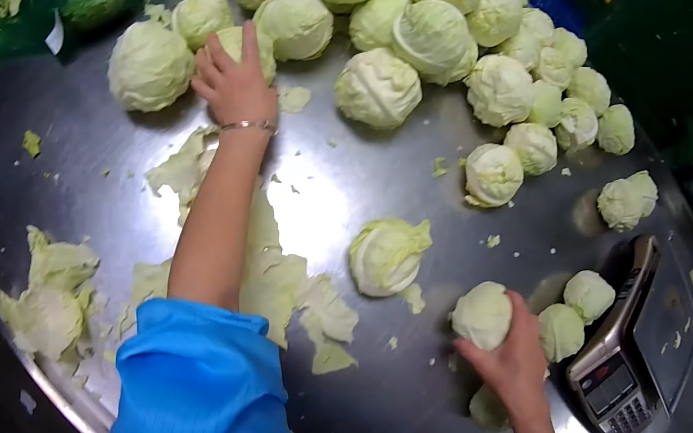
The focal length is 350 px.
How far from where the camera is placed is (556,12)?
172.9 cm

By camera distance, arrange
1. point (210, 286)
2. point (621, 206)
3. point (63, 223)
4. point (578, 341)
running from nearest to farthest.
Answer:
point (210, 286), point (63, 223), point (578, 341), point (621, 206)

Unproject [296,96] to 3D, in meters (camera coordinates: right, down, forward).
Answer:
(-0.071, -0.169, 0.463)

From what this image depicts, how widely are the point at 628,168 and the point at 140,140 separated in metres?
0.985

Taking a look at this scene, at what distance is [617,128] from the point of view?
1.703ft

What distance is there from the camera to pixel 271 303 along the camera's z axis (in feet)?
1.305

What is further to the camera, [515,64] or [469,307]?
[515,64]

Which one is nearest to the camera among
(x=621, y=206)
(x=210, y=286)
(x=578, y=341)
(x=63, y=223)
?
(x=210, y=286)

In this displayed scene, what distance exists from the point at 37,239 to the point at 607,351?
899mm

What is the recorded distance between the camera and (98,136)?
397 millimetres

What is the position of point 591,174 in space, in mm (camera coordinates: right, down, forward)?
(504, -77, 580)

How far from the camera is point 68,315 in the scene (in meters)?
0.333

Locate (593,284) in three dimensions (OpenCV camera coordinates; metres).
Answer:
(0.392, 0.114, 0.441)

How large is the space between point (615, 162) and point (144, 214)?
35.82 inches

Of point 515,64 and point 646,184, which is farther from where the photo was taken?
point 646,184

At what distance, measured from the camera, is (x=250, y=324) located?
223mm

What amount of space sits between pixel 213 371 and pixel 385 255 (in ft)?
0.807

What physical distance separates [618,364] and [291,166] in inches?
25.12

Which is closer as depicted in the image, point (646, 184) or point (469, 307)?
point (469, 307)

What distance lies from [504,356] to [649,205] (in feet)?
1.738

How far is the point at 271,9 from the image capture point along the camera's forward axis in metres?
0.391

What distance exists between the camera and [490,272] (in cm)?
48.3

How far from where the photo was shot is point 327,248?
43.5 centimetres
